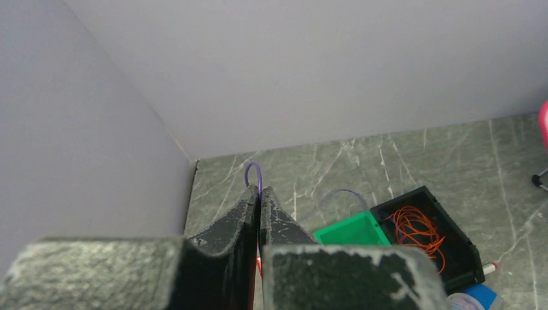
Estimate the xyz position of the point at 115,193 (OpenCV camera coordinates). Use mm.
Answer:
(-302, 71, 532)

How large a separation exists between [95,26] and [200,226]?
1.579 feet

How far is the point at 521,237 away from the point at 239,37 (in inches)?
26.02

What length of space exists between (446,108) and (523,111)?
0.615 feet

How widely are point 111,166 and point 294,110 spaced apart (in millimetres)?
412

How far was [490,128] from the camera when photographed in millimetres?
671

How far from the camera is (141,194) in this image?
23.72 inches

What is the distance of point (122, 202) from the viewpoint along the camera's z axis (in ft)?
1.78

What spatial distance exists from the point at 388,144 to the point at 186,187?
22.04 inches

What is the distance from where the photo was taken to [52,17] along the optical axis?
0.45m

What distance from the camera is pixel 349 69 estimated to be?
0.59 meters

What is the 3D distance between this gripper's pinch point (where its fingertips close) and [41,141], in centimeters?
42.3

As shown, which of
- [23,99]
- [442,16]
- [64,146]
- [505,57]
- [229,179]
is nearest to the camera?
[23,99]

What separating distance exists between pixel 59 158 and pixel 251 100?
0.39 meters

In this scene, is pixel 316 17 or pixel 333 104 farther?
pixel 333 104

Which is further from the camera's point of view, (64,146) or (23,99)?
(64,146)

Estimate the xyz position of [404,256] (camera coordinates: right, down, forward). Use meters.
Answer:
(0.016, 0.012, 0.033)

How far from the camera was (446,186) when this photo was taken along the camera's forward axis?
0.61 meters

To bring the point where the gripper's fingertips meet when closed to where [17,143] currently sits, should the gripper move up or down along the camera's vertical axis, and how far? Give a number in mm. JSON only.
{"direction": "up", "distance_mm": 36}

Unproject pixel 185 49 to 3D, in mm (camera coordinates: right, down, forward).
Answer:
(-177, -216, 559)

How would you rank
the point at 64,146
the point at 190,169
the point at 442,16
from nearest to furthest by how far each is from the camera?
the point at 64,146
the point at 442,16
the point at 190,169

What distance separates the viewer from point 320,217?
2.102 ft

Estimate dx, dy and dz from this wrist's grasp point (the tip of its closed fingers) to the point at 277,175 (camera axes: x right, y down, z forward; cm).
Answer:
(1.7, 3.3, 58.3)

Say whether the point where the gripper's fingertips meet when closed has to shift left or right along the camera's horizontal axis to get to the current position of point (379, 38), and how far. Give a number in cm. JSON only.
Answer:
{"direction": "right", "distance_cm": 20.8}

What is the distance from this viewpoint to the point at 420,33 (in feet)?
1.70

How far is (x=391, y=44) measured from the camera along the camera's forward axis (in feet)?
1.76

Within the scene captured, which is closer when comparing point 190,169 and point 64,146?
point 64,146
